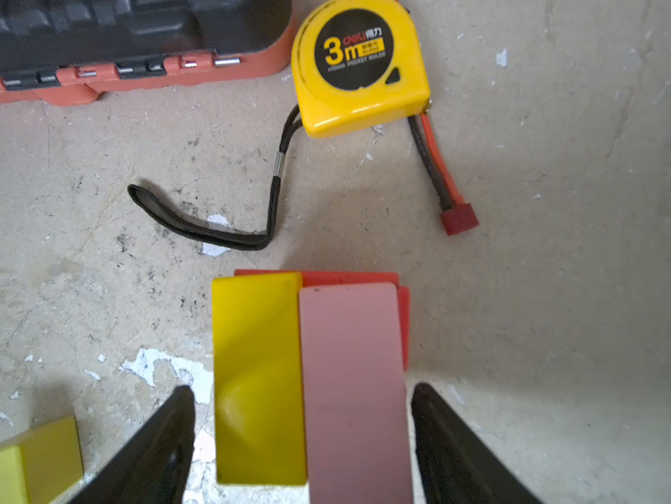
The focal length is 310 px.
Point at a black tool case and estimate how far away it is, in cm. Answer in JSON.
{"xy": [10, 17], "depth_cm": 13.2}
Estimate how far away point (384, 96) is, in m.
0.14
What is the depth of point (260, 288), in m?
0.10
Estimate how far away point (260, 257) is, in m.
0.16
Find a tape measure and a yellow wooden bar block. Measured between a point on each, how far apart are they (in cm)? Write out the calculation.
Tape measure: at (358, 63), depth: about 13.7 cm
Yellow wooden bar block: at (257, 353), depth: about 9.6 cm
Gap in the image plane: about 11.1 cm
Depth gap = 13.7 - 9.6 = 4.1 cm
Straight-line distance = sqrt(gap in the image plane^2 + depth gap^2) = sqrt(11.1^2 + 4.1^2) = 11.8 cm
